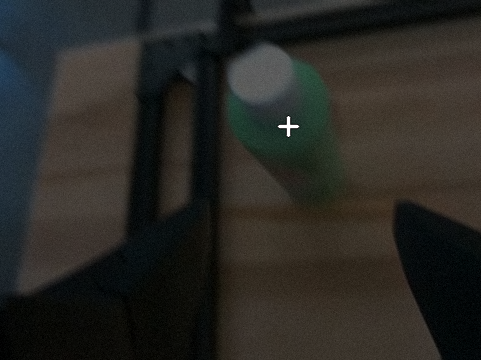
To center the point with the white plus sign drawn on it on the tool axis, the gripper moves 1 millimeter to the left and 5 millimeters up.
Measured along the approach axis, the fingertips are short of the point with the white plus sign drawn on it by 70 millimeters.
